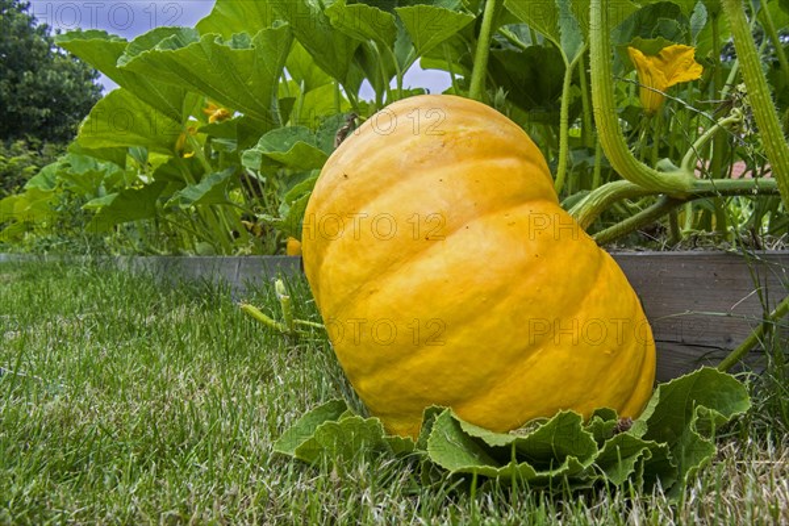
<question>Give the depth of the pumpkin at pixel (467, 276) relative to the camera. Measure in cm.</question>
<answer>124.3</answer>
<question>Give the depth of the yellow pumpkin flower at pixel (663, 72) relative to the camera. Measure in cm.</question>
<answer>145.2</answer>
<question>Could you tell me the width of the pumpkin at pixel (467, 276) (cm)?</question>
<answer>33.6</answer>
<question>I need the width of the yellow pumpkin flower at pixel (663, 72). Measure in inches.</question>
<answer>3.6</answer>
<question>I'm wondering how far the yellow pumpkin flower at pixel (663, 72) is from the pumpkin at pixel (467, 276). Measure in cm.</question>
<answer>43.8</answer>
